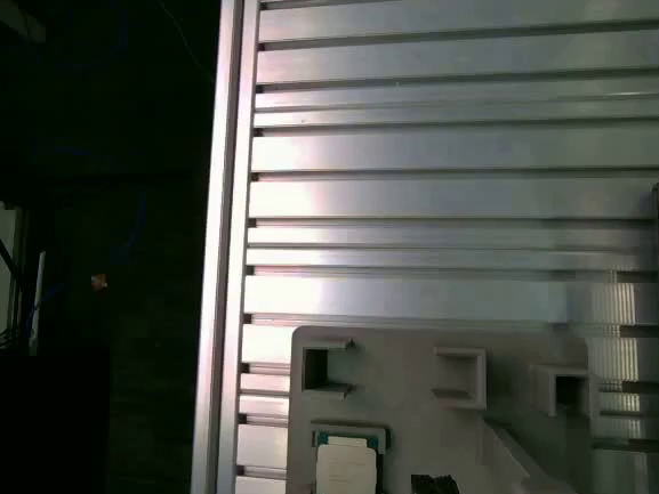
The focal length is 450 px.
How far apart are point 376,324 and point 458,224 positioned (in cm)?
10.2

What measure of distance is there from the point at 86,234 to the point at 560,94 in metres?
1.25

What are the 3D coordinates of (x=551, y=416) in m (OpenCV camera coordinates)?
(0.167, 0.129, 0.338)

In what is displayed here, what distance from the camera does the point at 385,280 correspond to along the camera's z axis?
35.5 centimetres

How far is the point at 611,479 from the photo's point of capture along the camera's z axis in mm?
331

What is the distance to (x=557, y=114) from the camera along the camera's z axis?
13.96 inches

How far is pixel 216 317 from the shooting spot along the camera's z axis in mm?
364

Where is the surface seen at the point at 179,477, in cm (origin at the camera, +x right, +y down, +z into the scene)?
(-40.4, 62.3, 120.3)

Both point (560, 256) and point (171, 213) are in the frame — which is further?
point (171, 213)

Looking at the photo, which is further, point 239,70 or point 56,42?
point 56,42

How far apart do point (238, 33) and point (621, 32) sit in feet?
1.02

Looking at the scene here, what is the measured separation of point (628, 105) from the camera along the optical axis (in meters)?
0.35

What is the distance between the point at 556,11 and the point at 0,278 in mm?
1417

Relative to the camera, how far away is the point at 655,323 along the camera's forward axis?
34.0 cm

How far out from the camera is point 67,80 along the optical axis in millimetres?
1315

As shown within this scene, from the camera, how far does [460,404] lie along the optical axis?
1.046 feet

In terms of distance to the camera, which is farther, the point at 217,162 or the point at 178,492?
the point at 178,492

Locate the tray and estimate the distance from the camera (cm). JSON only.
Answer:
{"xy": [455, 430], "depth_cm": 34.3}
